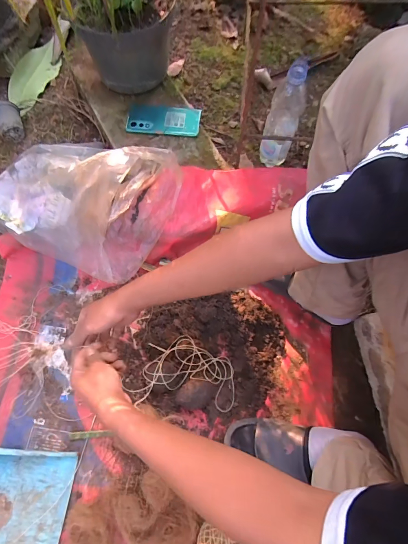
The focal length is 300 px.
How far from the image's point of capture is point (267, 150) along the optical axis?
0.72m

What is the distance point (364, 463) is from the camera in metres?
0.41

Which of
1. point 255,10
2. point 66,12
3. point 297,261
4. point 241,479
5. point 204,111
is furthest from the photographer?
point 255,10

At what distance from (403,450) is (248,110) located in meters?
0.81

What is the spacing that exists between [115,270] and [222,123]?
49.8cm

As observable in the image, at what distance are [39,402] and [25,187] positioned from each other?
0.41m

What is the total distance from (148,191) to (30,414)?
484 mm

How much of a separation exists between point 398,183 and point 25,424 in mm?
677

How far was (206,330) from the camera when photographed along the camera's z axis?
2.017ft

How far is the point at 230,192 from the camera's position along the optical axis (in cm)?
64.4

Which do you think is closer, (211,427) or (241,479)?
(241,479)

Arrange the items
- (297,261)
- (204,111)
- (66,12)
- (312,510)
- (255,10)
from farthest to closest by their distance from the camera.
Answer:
(255,10)
(204,111)
(66,12)
(297,261)
(312,510)

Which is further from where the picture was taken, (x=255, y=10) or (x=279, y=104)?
(x=255, y=10)

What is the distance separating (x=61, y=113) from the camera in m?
0.79

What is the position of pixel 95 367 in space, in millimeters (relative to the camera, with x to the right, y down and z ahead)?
(-145, 128, 385)

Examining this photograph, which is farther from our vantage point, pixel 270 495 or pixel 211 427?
pixel 211 427

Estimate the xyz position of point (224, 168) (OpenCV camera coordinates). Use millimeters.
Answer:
(41, -215, 671)

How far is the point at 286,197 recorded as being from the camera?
27.20 inches

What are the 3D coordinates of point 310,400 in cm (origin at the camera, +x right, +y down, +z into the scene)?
(20.5, 25.5, 58.9)

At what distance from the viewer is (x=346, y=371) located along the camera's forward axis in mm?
617

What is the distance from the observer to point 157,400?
0.56m

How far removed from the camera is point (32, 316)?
2.048 feet

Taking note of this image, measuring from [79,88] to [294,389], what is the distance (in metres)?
0.85
